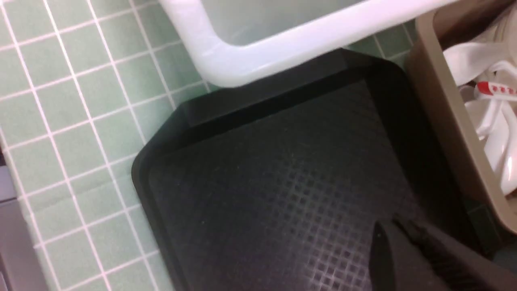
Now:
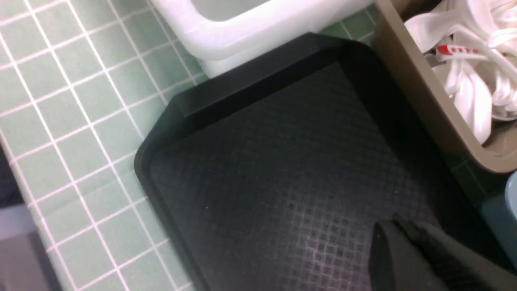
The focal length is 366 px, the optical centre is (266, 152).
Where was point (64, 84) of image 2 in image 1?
[68, 73]
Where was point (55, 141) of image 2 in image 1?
[51, 134]
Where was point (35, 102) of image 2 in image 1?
[35, 89]
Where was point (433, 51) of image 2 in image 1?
[471, 83]
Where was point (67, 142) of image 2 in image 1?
[64, 136]
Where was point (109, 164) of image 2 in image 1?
[106, 164]
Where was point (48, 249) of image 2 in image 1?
[35, 246]
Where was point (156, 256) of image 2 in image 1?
[145, 267]
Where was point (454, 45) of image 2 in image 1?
[496, 82]
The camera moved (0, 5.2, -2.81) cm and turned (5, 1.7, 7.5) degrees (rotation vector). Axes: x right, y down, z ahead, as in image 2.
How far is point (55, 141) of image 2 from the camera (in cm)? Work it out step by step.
Same point in image 1: (51, 134)
Lens distortion: small
Corrected for the turn = (51, 134) rotated by (-5, -1.7, -7.5) degrees = (37, 195)
Disparity in y = 195 - 141 = 54 px
Pixels from centre = 195 - 152 = 43 px
Depth = (focal length * move down - pixels from centre * move ahead) / disparity = (366 * 5.2 - 43 * (-2.81)) / 54 = (1903.2 - (-120.83)) / 54 = 2024.03 / 54 = 37.5 cm
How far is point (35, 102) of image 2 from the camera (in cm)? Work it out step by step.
Same point in image 1: (35, 89)
Lens distortion: small
Corrected for the turn = (35, 89) rotated by (-5, -1.7, -7.5) degrees = (17, 152)
Disparity in y = 152 - 102 = 50 px
Pixels from centre = 152 - 152 = 0 px
Depth = (focal length * move down - pixels from centre * move ahead) / disparity = (366 * 5.2 - 0 * (-2.81)) / 50 = (1903.2 - 0) / 50 = 1903.2 / 50 = 38.1 cm
